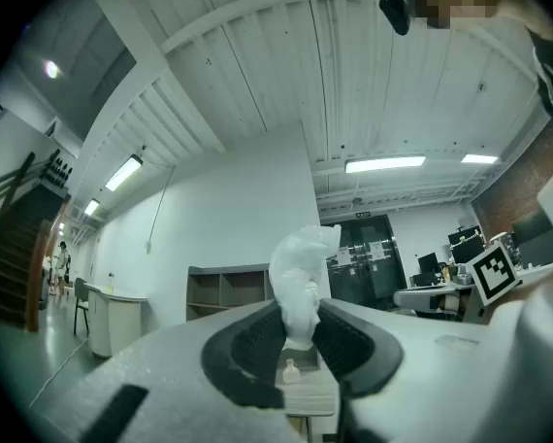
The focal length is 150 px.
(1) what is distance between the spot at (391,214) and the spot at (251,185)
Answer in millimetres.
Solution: 3578 mm.
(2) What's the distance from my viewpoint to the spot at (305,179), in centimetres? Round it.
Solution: 115 cm.
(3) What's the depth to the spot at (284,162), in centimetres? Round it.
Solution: 129 cm.
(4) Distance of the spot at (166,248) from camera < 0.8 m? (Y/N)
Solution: N.
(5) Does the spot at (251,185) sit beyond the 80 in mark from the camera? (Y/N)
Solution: N.
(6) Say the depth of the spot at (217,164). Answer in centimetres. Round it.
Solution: 159 cm.
